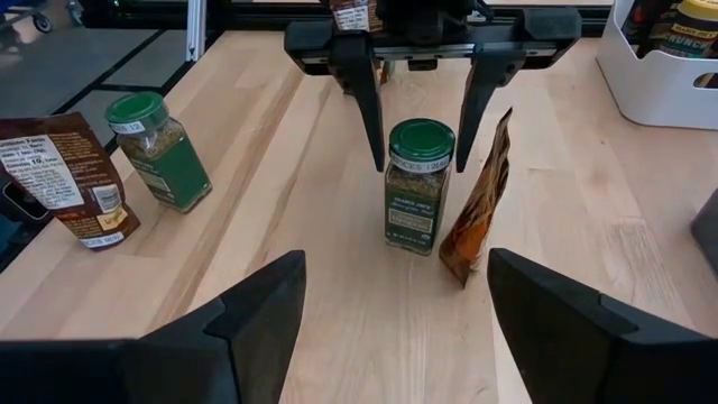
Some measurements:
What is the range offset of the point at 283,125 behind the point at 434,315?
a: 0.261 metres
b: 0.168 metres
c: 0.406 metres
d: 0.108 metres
b: 0.168 metres
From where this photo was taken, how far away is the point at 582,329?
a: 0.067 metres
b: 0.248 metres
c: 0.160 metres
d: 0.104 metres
a: 0.067 metres
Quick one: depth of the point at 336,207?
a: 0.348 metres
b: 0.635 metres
a: 0.348 metres
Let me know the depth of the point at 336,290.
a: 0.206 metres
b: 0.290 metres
b: 0.290 metres
